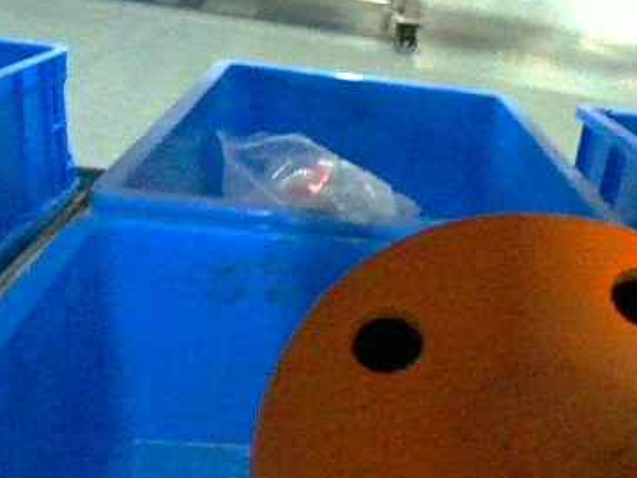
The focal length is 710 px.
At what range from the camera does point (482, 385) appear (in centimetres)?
7.2

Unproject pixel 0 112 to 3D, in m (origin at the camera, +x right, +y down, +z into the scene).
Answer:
(-0.287, -0.113, 0.697)

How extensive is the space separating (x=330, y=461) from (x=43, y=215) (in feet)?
2.584

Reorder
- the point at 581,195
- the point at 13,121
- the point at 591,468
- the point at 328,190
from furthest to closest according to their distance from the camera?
the point at 13,121 → the point at 328,190 → the point at 581,195 → the point at 591,468

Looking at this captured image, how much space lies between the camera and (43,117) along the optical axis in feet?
2.599

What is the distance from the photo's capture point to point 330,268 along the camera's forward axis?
1.365 ft

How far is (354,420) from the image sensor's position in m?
0.071

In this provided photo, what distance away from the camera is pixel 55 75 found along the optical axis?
81.4 centimetres

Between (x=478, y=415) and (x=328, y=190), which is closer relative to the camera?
(x=478, y=415)

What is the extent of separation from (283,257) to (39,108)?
0.474 m

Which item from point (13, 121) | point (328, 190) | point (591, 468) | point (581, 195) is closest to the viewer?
point (591, 468)

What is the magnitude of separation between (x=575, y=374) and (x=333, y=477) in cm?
2.7

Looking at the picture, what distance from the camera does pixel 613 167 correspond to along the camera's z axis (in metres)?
0.753

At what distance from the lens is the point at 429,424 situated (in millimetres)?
70

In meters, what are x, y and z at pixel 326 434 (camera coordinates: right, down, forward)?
(0.001, 0.020, 0.070)

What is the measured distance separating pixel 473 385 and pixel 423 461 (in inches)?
0.40

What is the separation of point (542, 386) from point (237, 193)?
53.8 cm

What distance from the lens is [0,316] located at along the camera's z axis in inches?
11.98

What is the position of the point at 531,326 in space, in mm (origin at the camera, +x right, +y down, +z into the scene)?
(23, 10, 76)

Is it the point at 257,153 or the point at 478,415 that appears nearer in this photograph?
the point at 478,415

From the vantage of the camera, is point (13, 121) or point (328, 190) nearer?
point (328, 190)

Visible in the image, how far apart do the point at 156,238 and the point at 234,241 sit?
4.3 centimetres

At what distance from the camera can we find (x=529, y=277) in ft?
0.263
